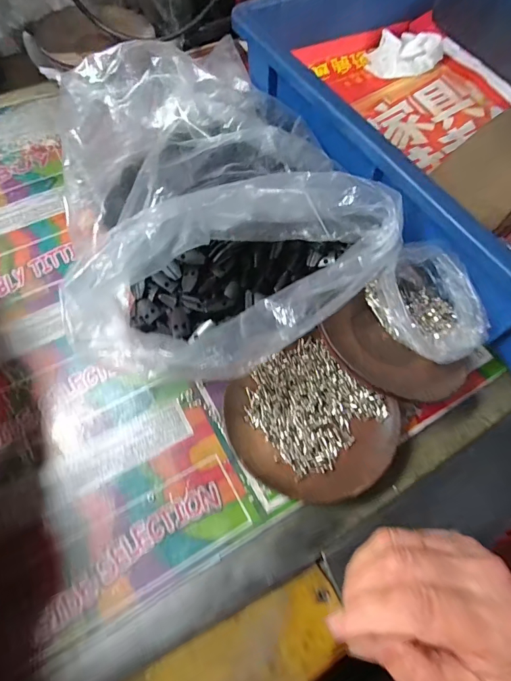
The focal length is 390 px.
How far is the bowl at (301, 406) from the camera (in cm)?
26.6
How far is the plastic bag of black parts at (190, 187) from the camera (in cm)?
30.7
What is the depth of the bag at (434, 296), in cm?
28.3
